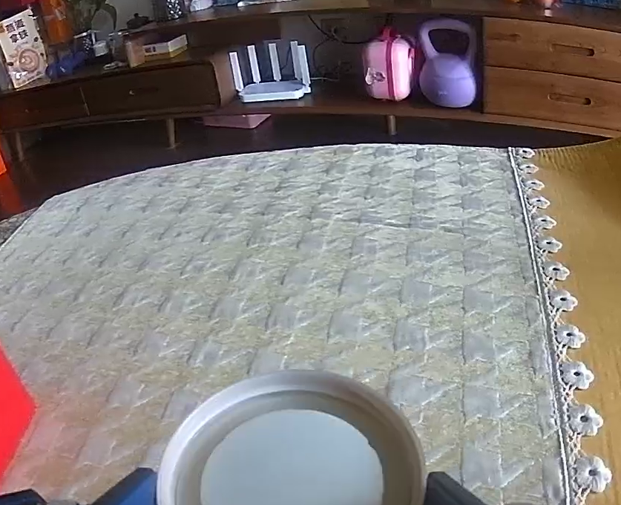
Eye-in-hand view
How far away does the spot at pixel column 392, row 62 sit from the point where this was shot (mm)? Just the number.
1551
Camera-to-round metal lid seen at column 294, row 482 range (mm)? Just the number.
128
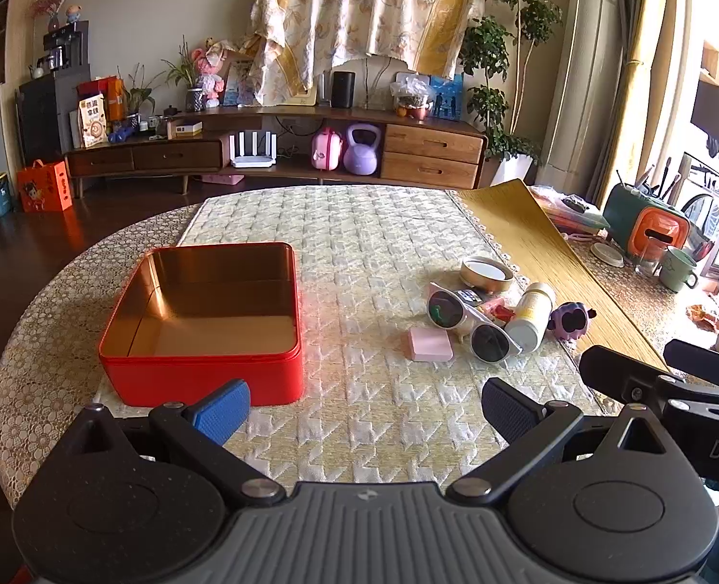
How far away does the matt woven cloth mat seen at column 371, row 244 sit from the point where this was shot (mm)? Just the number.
554
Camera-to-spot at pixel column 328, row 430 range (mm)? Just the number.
288
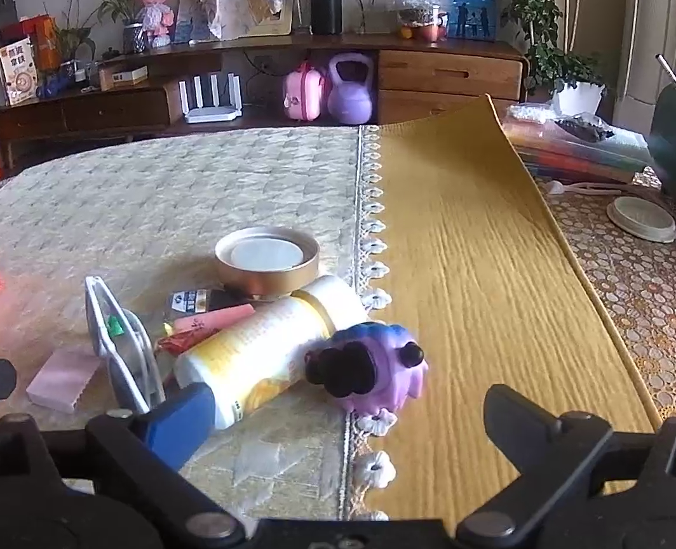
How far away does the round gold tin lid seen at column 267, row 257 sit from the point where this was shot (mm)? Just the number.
338
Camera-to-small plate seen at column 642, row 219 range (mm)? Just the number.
414
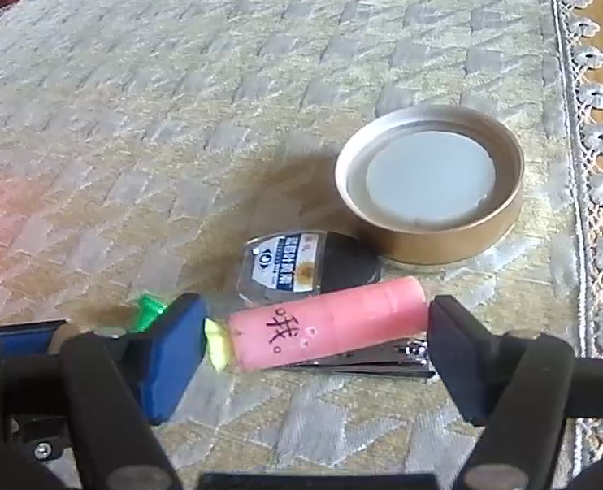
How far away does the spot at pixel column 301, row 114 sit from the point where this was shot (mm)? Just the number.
314
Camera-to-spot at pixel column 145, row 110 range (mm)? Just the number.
349
